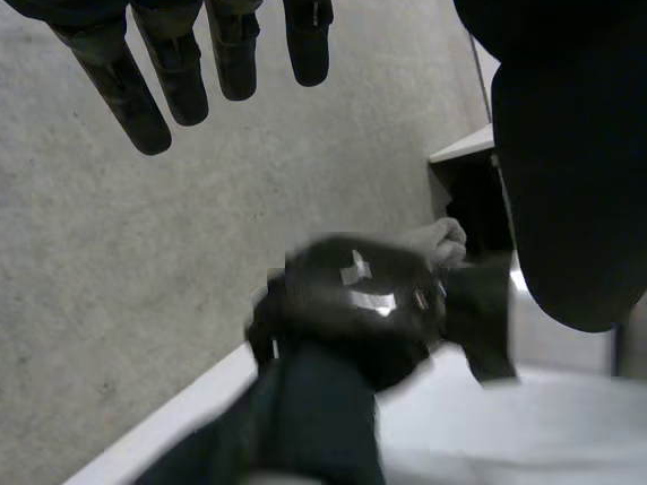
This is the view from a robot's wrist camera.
Which has the larger depth value, the point at (309, 89) or the point at (436, 367)? Answer: the point at (309, 89)
How far is the point at (266, 310) from me, looking through this camera? Use meters. A rough figure will do. Answer: 0.21 metres
Distance of the point at (385, 442) from the lens? Use meters. A rough figure will do. Answer: 0.43 metres
How much distance lies between the point at (266, 310) and the point at (309, 89), point to point? Use meters. A rough figure will do. Answer: 0.90 metres
Distance of the point at (319, 356) from the lens? Use meters. A rough figure will do. Answer: 0.19 metres
Say how far the point at (405, 348) is from the point at (385, 442). Use meters. A rough figure will do. Answer: 0.28 metres
What depth does the camera see the point at (372, 304) at? Use meters. A rough figure will do. Answer: 0.19 metres
distance from camera to the point at (405, 348)? Use meters. A rough figure will do. Answer: 0.19 metres
